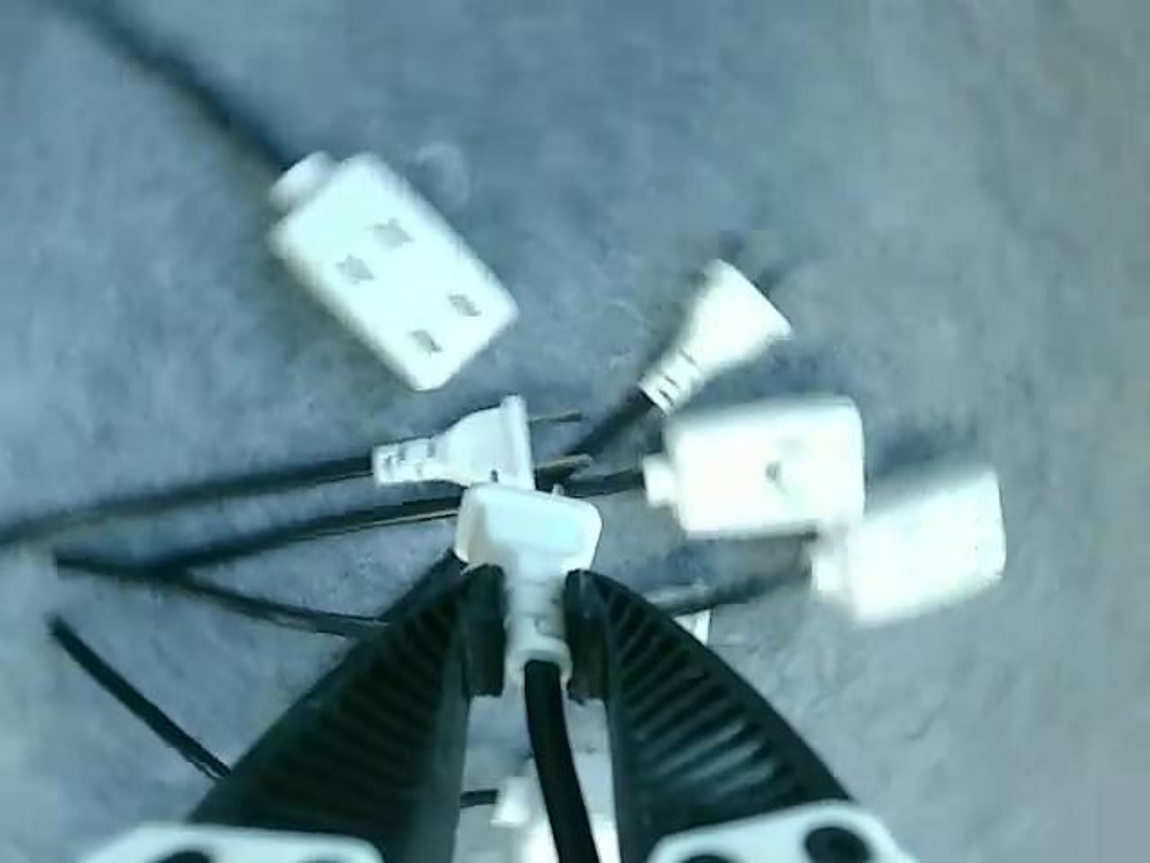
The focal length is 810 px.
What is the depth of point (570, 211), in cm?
20.6
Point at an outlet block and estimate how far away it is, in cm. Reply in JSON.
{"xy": [392, 270], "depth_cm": 18.1}
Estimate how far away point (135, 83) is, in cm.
17.9
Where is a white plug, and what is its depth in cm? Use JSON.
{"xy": [525, 536], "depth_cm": 13.3}
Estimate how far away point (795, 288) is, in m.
0.224
